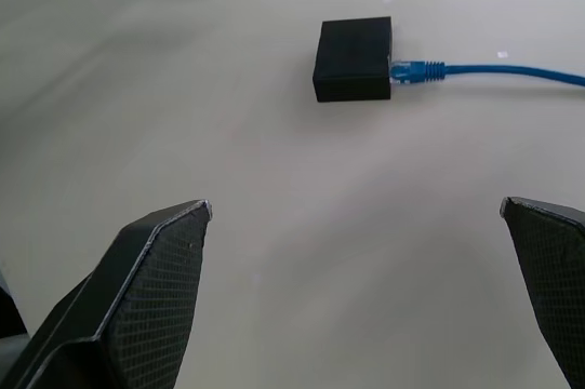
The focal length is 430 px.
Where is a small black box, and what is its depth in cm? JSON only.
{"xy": [355, 48], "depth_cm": 23.2}
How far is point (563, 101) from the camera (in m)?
0.195
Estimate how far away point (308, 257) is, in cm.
16.7
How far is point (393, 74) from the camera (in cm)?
22.2
